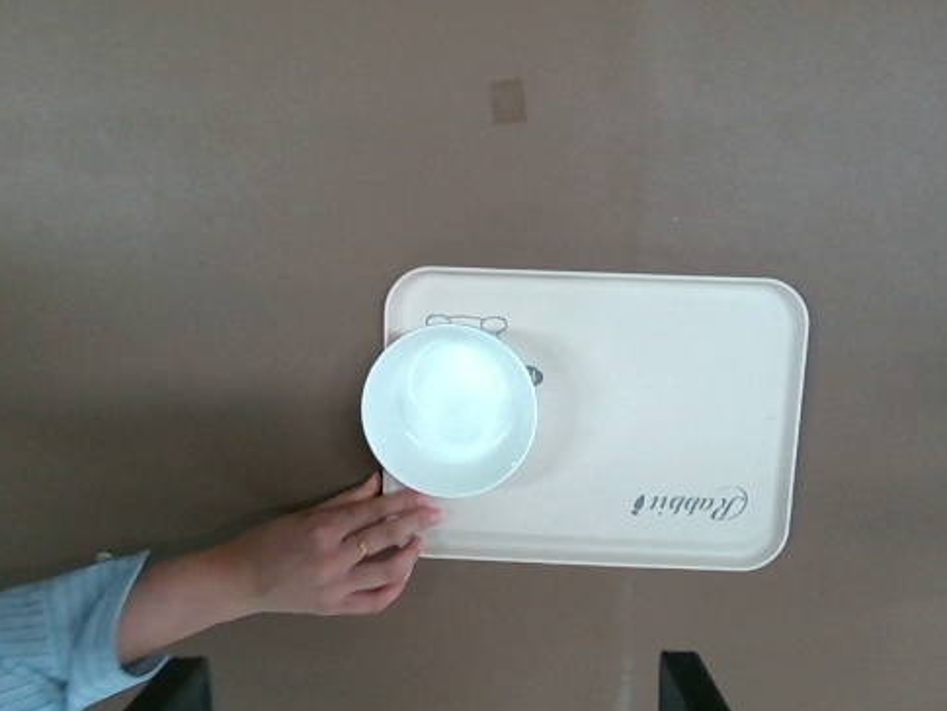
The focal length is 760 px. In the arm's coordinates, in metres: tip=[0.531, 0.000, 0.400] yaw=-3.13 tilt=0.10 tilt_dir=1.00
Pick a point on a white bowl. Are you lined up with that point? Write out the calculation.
White bowl: at (448, 411)
Going straight down, the gripper lands at: (502, 373)
Offset right in the picture: about -0.038 m
Offset up in the picture: about -0.023 m
Picture right, in the arm's axes = (cos(yaw), sin(yaw)) = (cos(-3.13), sin(-3.13)) = (-1.000, -0.012)
Picture up, in the arm's axes = (-sin(yaw), cos(yaw)) = (0.012, -1.000)
Move = offset right * picture right + offset up * picture up = -0.038 * (-1.000, -0.012) + (-0.023) * (0.012, -1.000) = (0.038, 0.023) m
New position = tip + move = (0.531, 0.000) + (0.038, 0.023) = (0.569, 0.023) m
Length of the move = sqrt(0.038^2 + 0.023^2) = 0.044 m
Lined up (within 0.02 m)? 0.044 >= 0.02, so no
